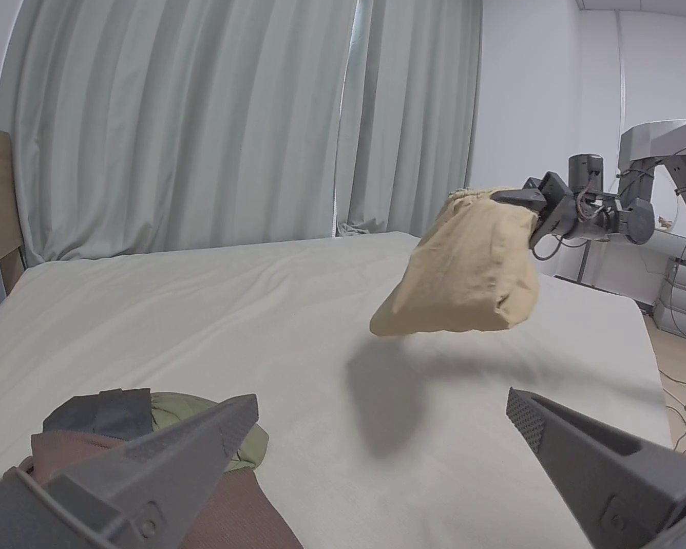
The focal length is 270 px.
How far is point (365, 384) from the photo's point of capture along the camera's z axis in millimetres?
397

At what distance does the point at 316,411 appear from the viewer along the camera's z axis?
34.1 centimetres

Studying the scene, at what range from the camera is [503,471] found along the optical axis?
9.42 inches

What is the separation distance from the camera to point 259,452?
26.2cm

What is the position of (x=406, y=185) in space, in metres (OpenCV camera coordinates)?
(0.424, -0.611, 1.725)

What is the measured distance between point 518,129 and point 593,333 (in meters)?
1.89

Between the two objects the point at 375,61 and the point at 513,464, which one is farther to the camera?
the point at 375,61

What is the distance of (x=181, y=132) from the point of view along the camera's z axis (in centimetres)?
91.7

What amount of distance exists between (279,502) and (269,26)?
1.49 metres

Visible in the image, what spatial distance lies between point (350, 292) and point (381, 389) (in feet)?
1.22

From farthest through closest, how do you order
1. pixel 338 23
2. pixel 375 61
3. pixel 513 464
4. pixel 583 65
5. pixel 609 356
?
pixel 583 65, pixel 375 61, pixel 338 23, pixel 609 356, pixel 513 464

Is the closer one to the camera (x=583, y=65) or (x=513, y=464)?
(x=513, y=464)

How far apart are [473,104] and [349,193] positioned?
57.53 inches

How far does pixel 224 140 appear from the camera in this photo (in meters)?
1.01

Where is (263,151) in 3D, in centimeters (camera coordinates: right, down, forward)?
(-37.1, -55.0, 112.4)

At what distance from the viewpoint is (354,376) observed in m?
0.41

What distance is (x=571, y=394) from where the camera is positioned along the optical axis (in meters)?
0.34

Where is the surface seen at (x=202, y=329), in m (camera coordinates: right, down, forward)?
(-0.278, 0.109, 0.494)

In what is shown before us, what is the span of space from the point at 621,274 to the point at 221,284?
118.30 inches

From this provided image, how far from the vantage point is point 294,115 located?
1.13 meters

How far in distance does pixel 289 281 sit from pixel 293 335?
295 millimetres

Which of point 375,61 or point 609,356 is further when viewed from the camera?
point 375,61

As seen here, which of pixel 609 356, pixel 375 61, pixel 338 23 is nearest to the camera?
pixel 609 356
